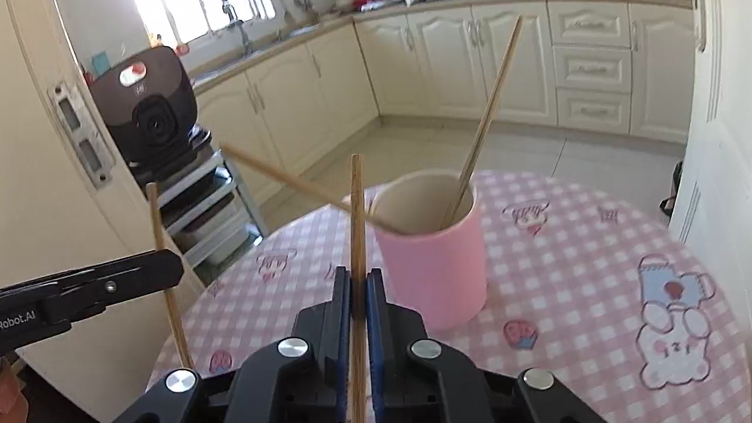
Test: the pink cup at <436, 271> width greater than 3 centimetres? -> yes
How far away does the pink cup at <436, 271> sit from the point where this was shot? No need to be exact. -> It's 24 centimetres away.
